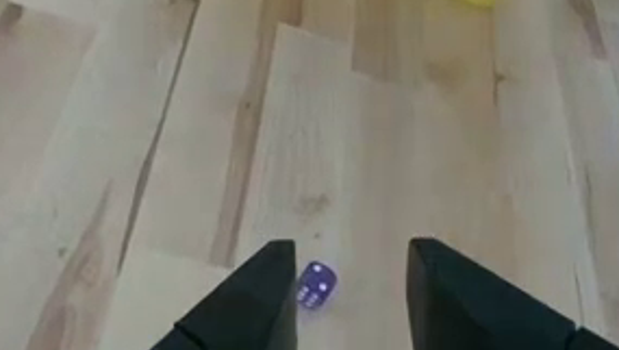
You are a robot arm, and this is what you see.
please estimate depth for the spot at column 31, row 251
It's roughly 26.7 centimeters from the lens.
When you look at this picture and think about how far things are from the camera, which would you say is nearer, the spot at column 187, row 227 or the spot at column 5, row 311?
Should be the spot at column 5, row 311.
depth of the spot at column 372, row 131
Roughly 36.1 centimeters from the viewpoint.
